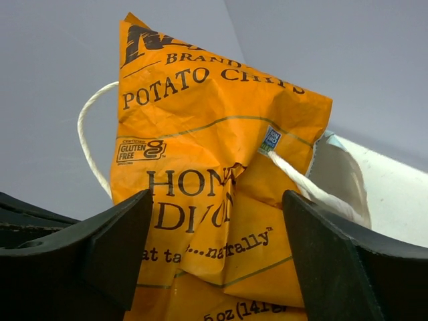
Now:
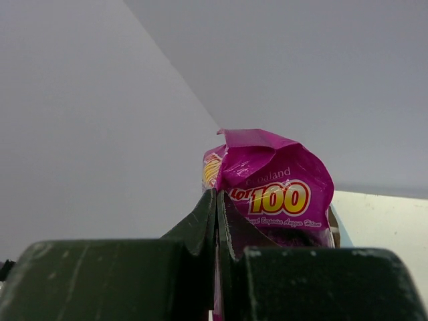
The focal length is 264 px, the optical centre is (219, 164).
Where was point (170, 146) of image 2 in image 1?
[161, 23]
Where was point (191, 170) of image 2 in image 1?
hidden
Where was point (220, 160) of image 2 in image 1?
moved
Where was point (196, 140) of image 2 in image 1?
[197, 26]
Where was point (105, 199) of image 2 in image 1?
[63, 67]
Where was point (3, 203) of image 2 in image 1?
out of view
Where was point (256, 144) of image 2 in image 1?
moved
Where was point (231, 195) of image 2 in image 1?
moved
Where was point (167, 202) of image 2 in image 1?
hidden
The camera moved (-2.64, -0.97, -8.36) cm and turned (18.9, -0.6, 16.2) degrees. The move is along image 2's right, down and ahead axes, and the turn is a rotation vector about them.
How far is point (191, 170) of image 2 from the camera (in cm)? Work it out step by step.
Match in image 1: hidden, so can't triangulate
Estimated depth ≈ 59.5 cm
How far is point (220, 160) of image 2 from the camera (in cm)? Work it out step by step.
Match in image 1: it moved, so can't triangulate
Estimated depth ≈ 14.7 cm
